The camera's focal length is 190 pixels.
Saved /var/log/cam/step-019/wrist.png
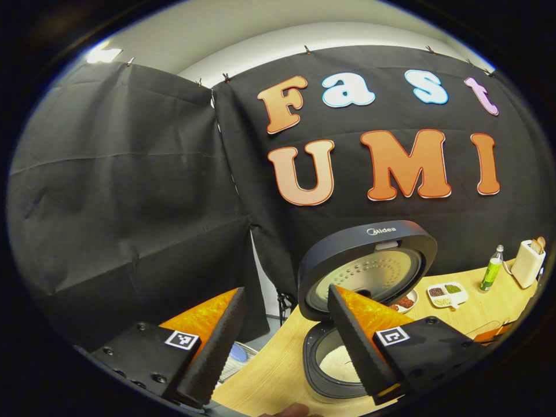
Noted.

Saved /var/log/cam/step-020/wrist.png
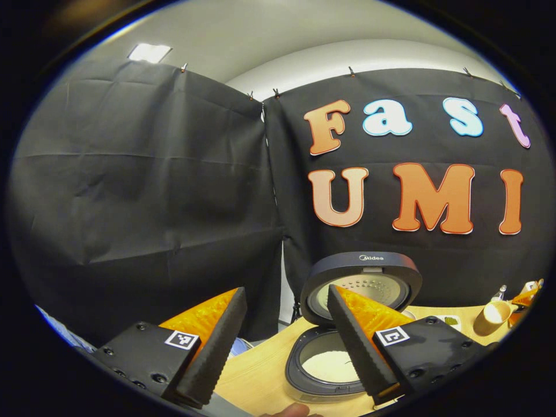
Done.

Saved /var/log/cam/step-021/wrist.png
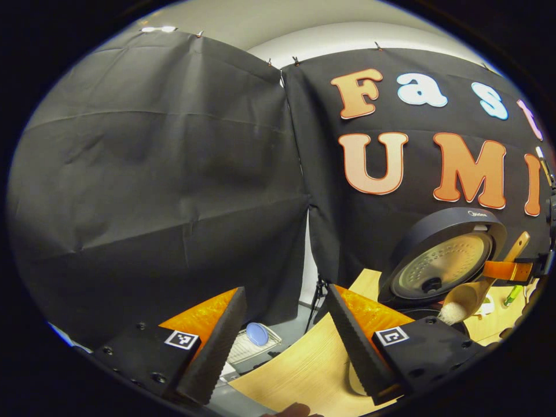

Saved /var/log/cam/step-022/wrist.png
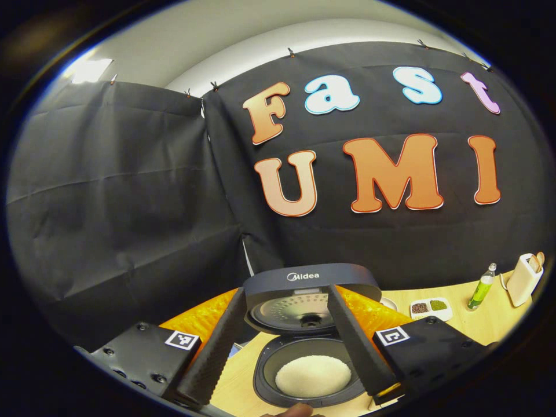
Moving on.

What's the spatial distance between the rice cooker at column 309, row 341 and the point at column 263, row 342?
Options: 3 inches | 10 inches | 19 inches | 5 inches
10 inches
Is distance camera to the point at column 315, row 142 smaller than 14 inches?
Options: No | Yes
No
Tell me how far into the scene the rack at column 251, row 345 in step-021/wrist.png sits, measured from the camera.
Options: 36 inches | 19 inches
36 inches
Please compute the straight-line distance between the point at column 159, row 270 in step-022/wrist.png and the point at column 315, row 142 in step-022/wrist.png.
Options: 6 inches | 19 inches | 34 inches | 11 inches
34 inches
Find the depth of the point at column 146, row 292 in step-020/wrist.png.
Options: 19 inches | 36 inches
19 inches
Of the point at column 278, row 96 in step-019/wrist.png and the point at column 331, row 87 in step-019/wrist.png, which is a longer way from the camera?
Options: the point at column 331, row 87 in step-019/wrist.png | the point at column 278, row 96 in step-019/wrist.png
the point at column 278, row 96 in step-019/wrist.png
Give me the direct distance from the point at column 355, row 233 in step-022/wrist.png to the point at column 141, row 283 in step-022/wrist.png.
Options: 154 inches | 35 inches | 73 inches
35 inches
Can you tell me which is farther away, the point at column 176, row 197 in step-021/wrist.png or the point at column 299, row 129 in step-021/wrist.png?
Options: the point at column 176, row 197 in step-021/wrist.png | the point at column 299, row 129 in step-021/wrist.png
the point at column 299, row 129 in step-021/wrist.png
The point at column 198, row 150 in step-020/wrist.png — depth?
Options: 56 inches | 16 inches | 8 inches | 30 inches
30 inches
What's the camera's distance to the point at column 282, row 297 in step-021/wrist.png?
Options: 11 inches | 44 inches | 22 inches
44 inches
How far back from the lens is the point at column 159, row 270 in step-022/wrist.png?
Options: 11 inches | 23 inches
23 inches
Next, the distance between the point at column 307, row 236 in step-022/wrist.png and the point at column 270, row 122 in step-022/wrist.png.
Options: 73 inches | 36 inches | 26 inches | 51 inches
26 inches
